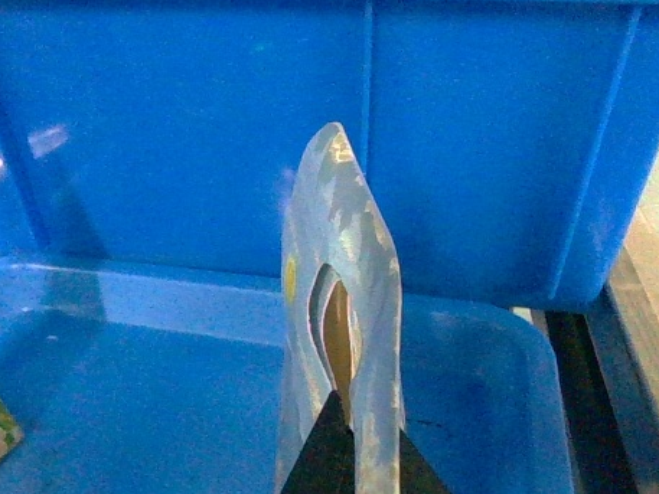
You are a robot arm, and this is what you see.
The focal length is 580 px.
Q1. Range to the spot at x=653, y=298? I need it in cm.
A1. roughly 30.3 cm

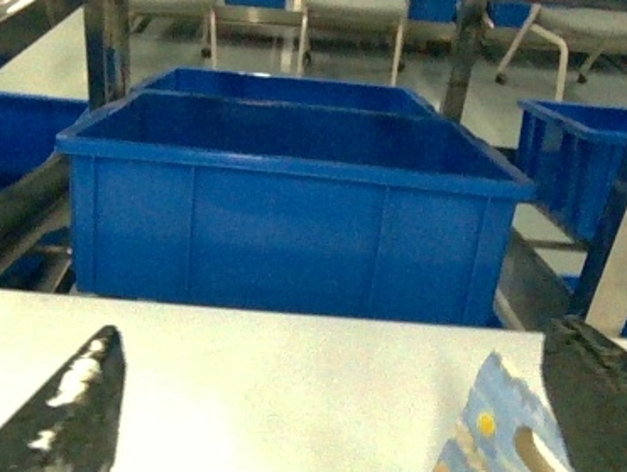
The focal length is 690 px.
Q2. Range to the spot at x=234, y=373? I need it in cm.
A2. roughly 56.8 cm

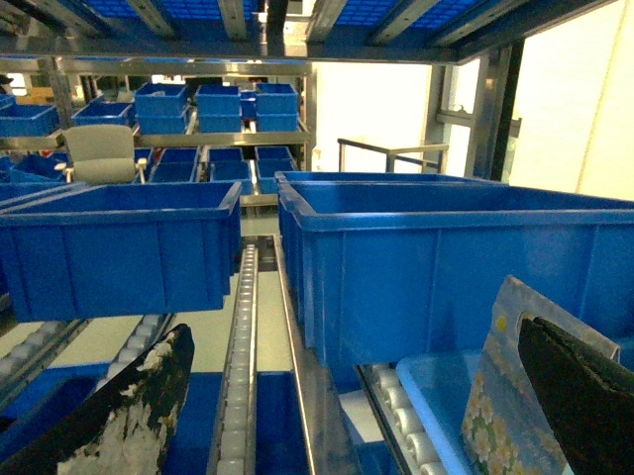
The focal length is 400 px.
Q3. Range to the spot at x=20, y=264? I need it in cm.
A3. roughly 57.0 cm

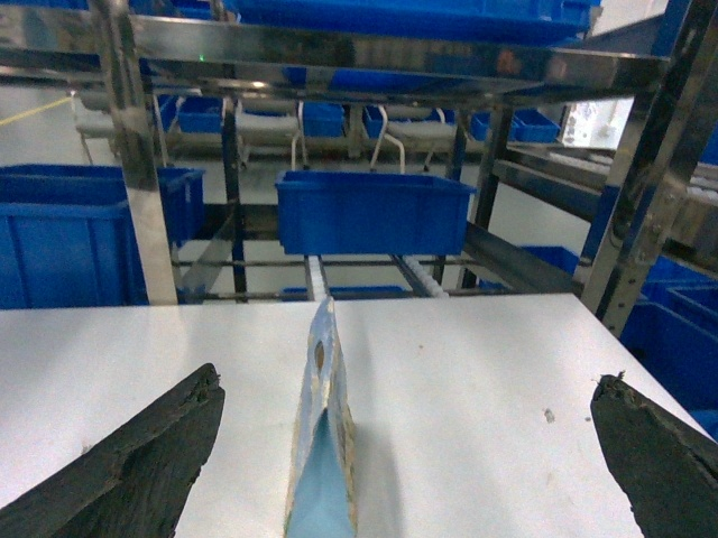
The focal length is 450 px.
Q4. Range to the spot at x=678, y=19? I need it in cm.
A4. roughly 52.8 cm

